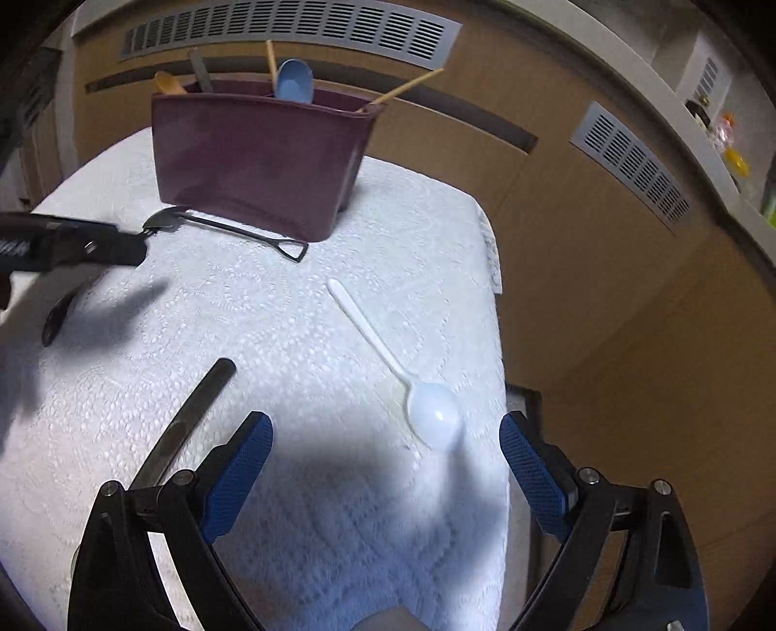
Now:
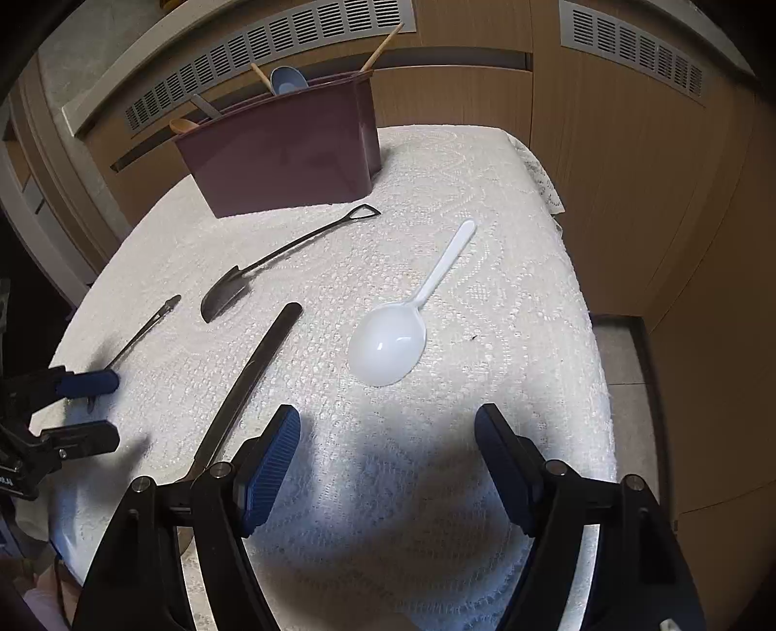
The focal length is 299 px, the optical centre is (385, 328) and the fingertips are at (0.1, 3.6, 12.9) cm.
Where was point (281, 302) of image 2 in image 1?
[213, 352]
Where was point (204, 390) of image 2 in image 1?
[122, 434]
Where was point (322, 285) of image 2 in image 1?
[260, 345]
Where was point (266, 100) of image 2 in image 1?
[263, 99]
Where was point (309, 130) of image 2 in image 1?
[295, 152]
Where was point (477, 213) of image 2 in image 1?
[431, 300]
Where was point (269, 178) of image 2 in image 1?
[231, 184]
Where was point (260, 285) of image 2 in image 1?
[192, 319]
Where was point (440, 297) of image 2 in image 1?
[378, 394]
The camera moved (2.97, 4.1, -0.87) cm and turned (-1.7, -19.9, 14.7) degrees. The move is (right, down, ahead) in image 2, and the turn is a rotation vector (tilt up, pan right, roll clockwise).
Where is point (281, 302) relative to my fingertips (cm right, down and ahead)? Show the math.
Match in image 1: (213, 352)
Lens distortion: too large to triangulate
Depth ≈ 17.6 cm
Right of the camera ≈ -6.4 cm
Down from the camera ≈ -1.6 cm
From the fingertips = (right, down, depth) − fingertips = (-6.4, -1.6, 17.6) − (0.1, 3.6, 12.9) = (-6.5, -5.2, 4.7) cm
Would the fingertips close on that exact spot? no
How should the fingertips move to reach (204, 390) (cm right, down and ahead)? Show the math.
Match in image 1: (122, 434)
Lens distortion: too large to triangulate
Depth ≈ 14.6 cm
Right of the camera ≈ -10.3 cm
Down from the camera ≈ 3.5 cm
From the fingertips = (right, down, depth) − fingertips = (-10.3, 3.5, 14.6) − (0.1, 3.6, 12.9) = (-10.4, -0.1, 1.7) cm
Would the fingertips close on that exact spot? no
